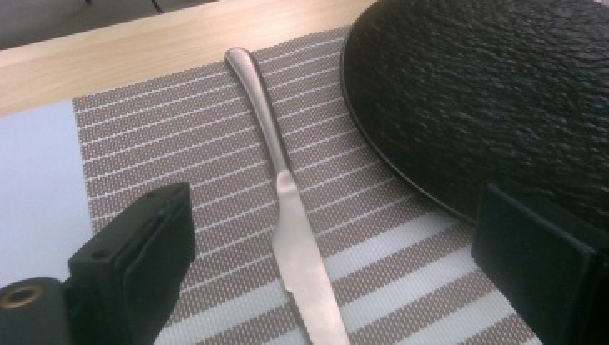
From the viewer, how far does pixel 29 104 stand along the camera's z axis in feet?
0.791

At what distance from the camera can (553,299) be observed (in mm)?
72

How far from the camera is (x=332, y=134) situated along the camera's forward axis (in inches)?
8.21

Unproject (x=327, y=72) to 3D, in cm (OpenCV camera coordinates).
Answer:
(1.5, -6.5, 23.6)

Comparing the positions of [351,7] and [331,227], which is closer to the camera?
[331,227]

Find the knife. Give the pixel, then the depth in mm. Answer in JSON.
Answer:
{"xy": [296, 229], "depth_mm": 174}

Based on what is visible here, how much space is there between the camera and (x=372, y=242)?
0.566 ft

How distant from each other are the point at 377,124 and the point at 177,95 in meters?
0.122

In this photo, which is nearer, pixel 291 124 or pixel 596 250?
pixel 596 250

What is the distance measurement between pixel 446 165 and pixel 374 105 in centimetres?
4.9

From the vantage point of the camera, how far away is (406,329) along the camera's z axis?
152 millimetres

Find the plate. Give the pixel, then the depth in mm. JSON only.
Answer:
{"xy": [511, 95], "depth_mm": 213}

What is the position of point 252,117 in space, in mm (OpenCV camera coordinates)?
(-31, -32, 214)

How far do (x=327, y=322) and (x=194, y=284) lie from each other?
6.1 centimetres

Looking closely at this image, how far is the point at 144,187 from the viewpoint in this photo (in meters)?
0.186

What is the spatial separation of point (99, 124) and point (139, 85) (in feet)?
0.115

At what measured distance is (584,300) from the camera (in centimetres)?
6.6

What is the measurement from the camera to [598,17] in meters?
0.242
